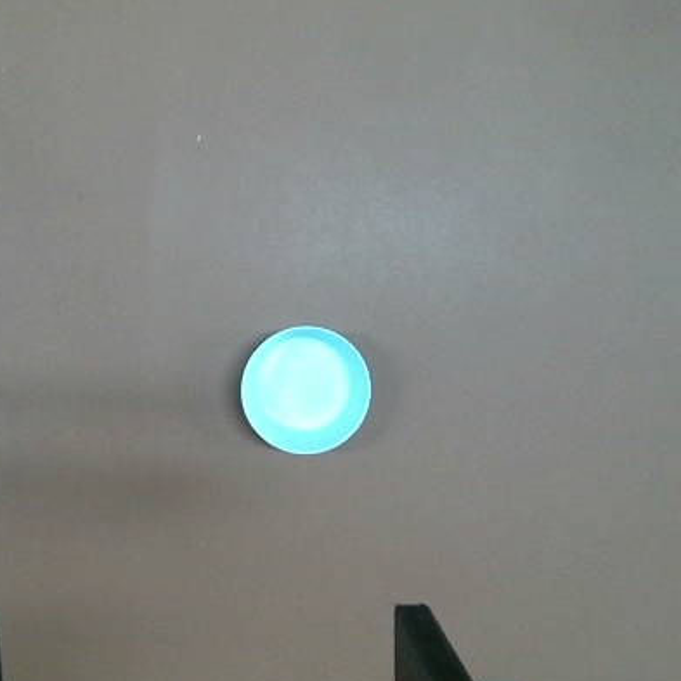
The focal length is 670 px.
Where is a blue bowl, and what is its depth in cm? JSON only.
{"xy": [304, 380], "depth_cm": 66.0}
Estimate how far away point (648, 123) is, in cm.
62.9
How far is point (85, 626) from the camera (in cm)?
70.5
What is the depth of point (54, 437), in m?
0.680
